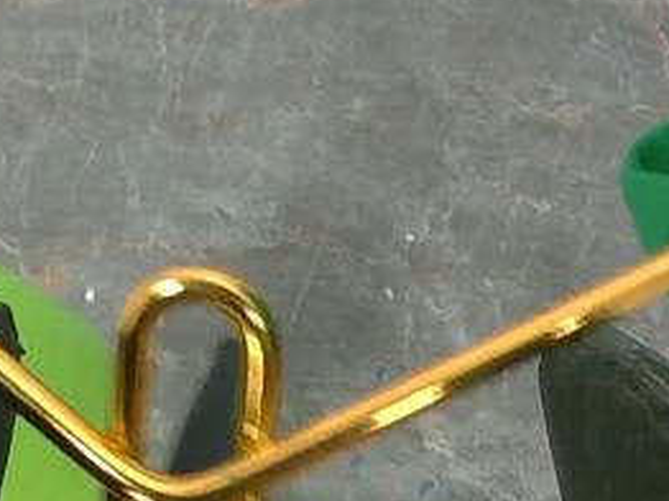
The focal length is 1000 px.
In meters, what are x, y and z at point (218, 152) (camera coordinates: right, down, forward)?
(-0.050, -0.042, 0.424)

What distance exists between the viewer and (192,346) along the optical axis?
403mm

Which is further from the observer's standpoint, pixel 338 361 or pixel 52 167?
pixel 52 167

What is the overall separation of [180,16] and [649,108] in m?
0.206

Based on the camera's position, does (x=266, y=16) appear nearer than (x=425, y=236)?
No

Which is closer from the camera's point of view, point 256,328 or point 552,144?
point 256,328

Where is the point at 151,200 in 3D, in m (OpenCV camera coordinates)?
(-0.078, -0.021, 0.421)

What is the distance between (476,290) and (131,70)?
0.178 metres

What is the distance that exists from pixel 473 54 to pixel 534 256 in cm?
9.1

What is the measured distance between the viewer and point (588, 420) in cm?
13.1

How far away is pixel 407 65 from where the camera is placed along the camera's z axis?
0.428 m

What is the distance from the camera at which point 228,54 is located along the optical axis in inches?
17.14

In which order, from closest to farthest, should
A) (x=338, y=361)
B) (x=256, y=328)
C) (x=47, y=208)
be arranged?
(x=256, y=328)
(x=338, y=361)
(x=47, y=208)

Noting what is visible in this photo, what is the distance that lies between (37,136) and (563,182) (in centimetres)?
22.6

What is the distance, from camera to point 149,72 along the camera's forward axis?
1.430 feet

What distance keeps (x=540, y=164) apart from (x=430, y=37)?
73mm

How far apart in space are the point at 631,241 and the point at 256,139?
15.9 cm

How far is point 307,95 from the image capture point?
42.7 cm

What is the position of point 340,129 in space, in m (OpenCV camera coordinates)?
(0.002, -0.052, 0.422)

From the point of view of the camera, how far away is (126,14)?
0.444 m

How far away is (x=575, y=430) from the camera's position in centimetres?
13.8

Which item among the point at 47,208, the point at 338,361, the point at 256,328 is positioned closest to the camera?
the point at 256,328

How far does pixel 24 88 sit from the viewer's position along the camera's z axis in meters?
0.439
